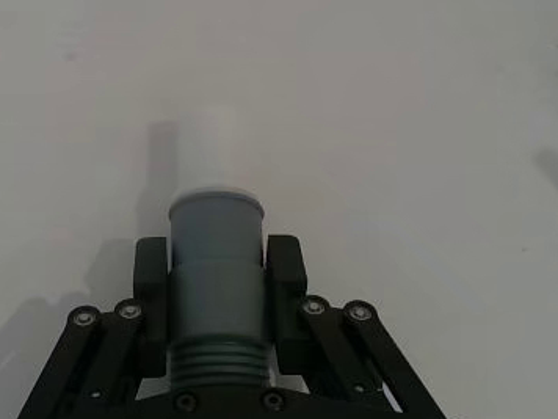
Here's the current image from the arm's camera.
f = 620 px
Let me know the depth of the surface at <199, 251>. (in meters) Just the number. 0.153
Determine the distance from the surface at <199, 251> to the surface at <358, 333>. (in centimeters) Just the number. 4.2
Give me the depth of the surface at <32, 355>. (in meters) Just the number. 0.145
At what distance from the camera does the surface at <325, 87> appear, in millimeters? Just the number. 187
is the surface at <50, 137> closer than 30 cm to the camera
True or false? True
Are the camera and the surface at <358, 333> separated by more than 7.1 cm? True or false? True
